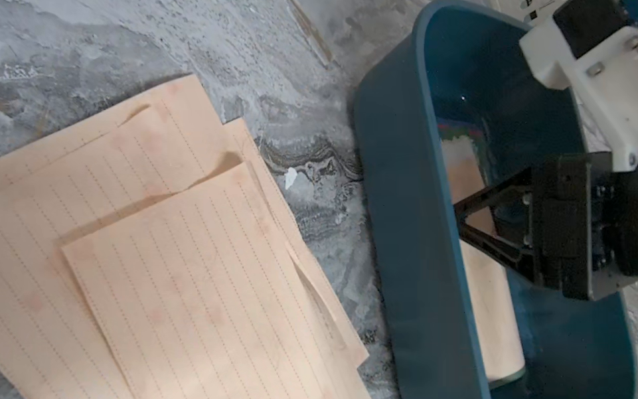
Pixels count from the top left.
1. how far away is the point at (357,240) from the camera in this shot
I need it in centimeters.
26.6
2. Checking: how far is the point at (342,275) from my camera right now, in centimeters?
25.3
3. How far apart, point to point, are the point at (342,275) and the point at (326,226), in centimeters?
2.8
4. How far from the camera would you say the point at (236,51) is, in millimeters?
244
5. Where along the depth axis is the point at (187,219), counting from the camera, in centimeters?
19.9
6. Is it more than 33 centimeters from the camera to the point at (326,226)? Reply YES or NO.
NO.
